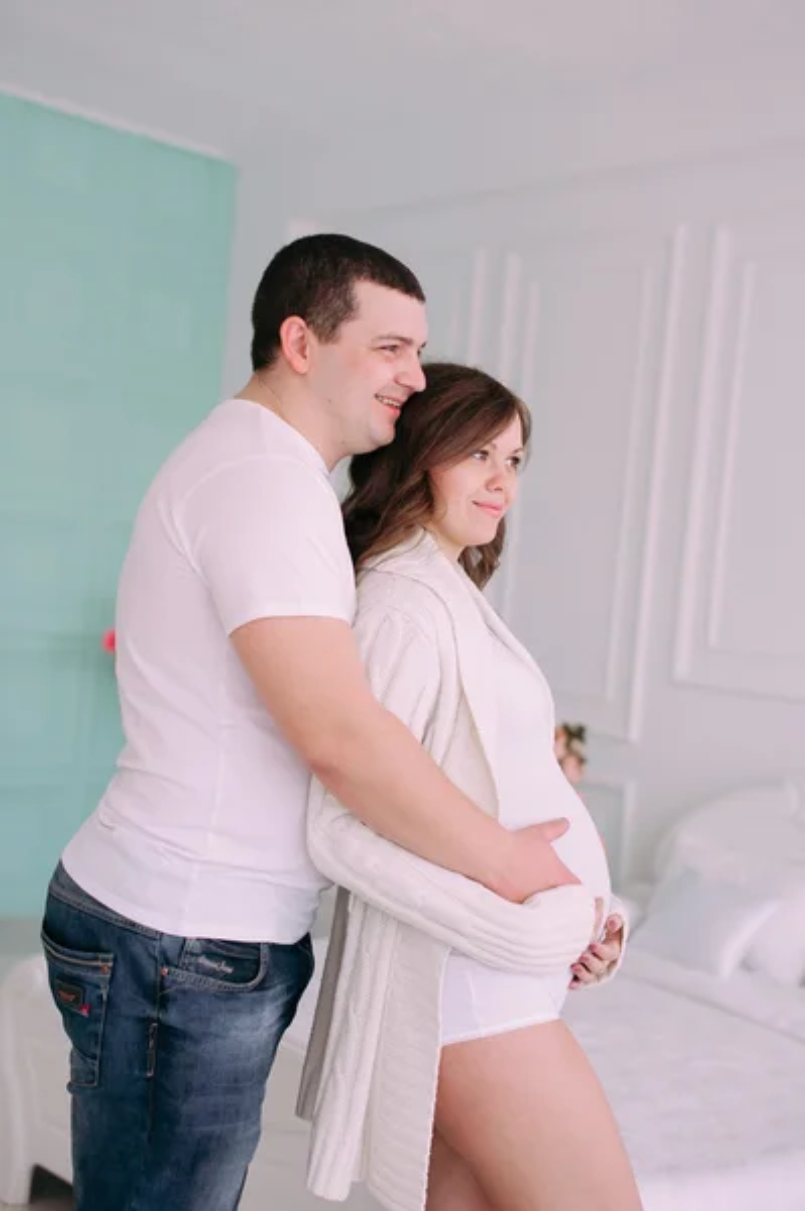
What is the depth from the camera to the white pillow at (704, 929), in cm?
325.4
